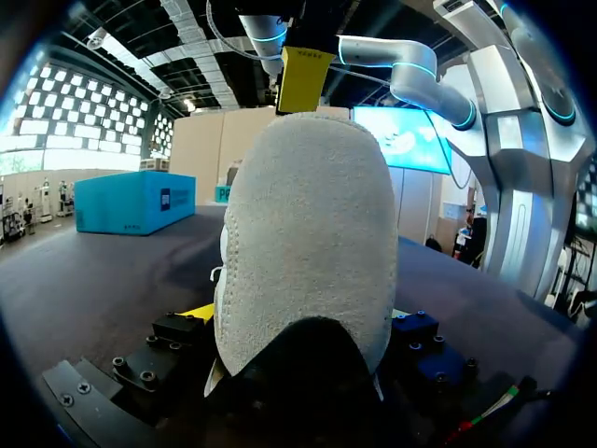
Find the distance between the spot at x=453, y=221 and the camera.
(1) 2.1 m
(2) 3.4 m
1
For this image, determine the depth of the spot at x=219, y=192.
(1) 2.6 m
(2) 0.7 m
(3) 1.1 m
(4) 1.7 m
4
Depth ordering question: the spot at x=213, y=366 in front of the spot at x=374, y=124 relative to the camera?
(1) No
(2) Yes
2
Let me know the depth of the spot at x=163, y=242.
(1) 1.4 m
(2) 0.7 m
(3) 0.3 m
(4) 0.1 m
3
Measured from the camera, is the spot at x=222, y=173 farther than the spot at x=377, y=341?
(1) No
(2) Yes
2
